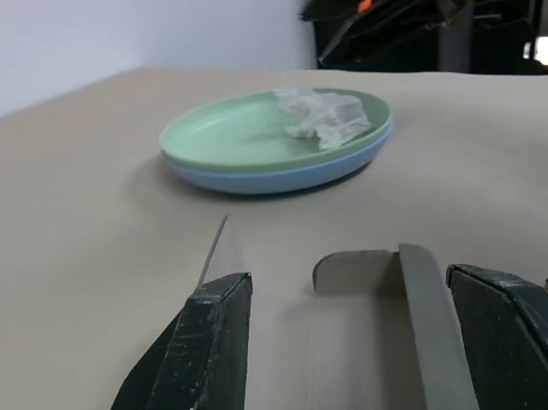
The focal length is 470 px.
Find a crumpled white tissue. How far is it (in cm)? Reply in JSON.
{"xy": [325, 114], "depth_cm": 38.4}
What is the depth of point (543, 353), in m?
0.065
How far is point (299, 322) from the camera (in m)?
0.218
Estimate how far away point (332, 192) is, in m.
0.327
